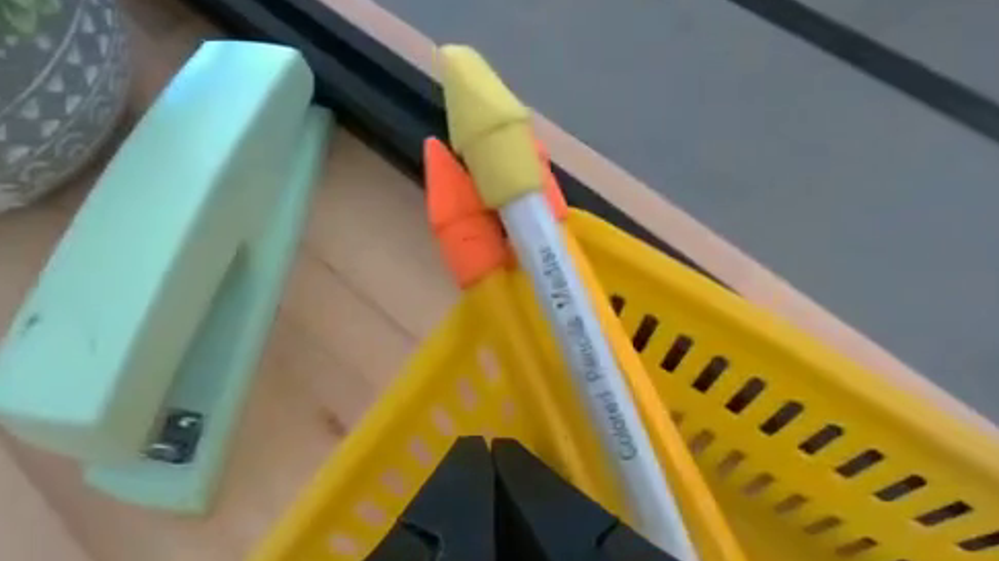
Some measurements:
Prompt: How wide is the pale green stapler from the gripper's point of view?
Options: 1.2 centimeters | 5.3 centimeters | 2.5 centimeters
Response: 5.3 centimeters

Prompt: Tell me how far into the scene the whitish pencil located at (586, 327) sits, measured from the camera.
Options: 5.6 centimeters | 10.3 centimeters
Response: 10.3 centimeters

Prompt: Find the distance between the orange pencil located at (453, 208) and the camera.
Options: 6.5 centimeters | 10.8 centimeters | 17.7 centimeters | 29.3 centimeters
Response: 10.8 centimeters

